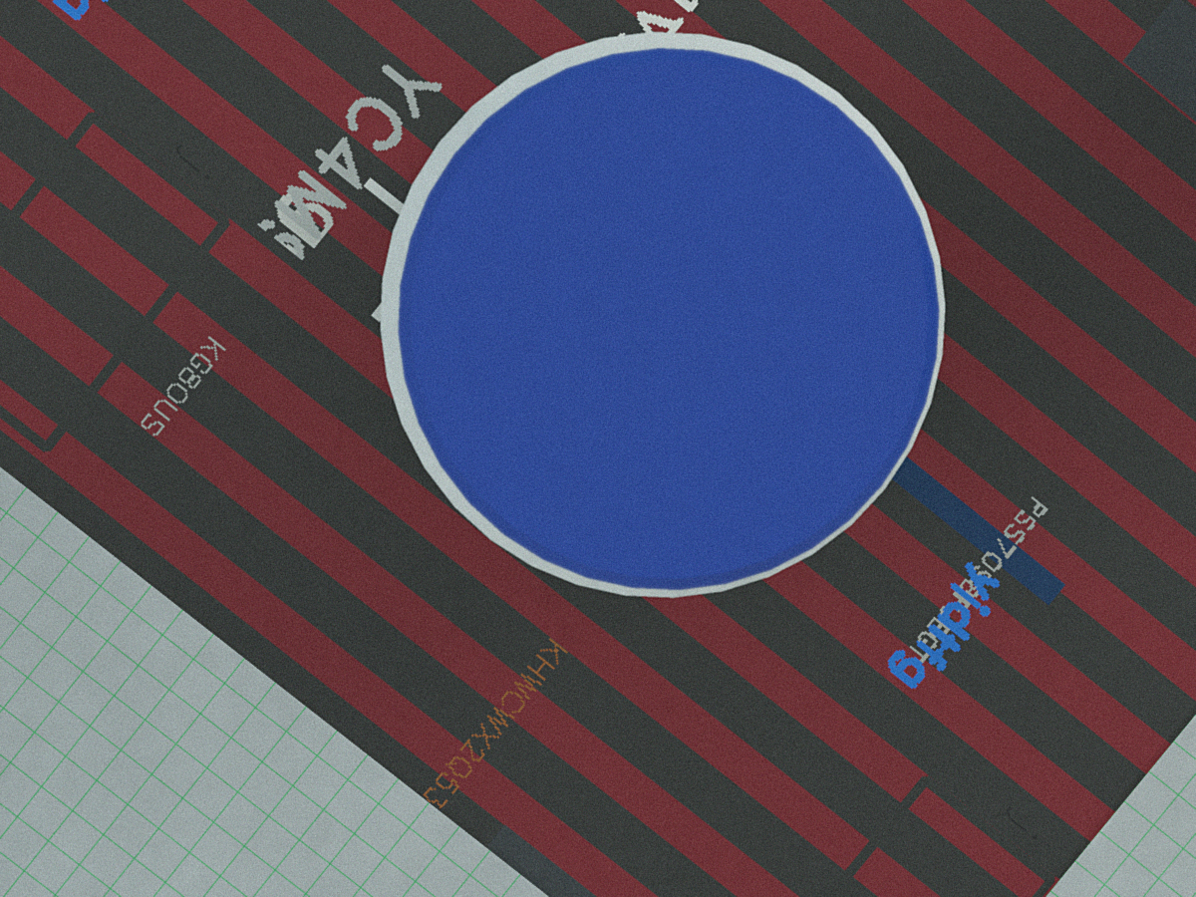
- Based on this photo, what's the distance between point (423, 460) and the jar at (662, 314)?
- 0.048 m
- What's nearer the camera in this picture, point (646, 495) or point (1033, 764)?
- point (646, 495)
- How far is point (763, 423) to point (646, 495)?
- 0.021 m
